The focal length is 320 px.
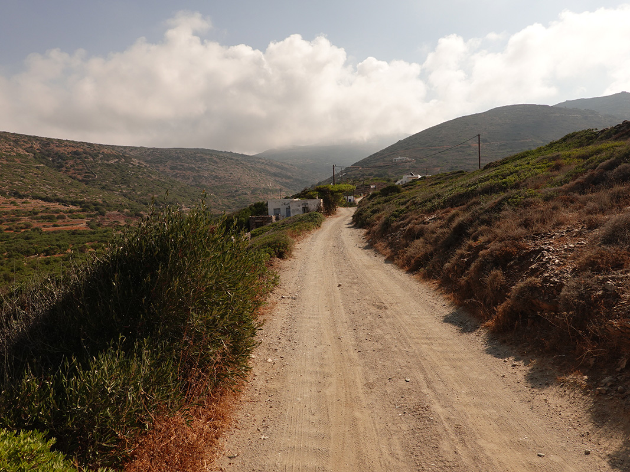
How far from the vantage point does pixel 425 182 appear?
176 feet

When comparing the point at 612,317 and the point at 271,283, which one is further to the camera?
the point at 271,283

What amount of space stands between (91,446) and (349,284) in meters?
9.15

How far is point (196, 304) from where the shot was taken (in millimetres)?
4953

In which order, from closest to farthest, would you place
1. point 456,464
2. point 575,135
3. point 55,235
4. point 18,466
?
point 18,466, point 456,464, point 575,135, point 55,235

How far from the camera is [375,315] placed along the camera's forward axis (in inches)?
340

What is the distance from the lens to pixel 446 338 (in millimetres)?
7044

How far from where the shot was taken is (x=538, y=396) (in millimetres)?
4765

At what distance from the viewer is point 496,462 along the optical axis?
3688mm

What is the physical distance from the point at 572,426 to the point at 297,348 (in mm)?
4674

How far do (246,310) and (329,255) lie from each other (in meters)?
11.4

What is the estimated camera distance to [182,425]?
13.3 feet

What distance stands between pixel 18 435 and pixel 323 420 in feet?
11.3

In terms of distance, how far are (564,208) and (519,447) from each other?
8680mm

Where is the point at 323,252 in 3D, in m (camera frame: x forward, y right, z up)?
(17.92, 0.49, -0.94)

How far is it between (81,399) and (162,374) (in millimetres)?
934

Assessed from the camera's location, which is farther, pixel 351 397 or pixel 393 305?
pixel 393 305

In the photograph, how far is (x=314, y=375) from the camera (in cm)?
590

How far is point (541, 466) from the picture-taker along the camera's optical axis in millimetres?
3591

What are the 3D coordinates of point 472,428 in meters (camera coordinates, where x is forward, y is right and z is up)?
(4.27, 2.08, -2.54)

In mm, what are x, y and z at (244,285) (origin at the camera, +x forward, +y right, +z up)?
(6088, -1332, -930)

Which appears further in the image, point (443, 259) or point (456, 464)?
point (443, 259)

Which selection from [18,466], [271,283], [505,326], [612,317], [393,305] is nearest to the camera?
[18,466]
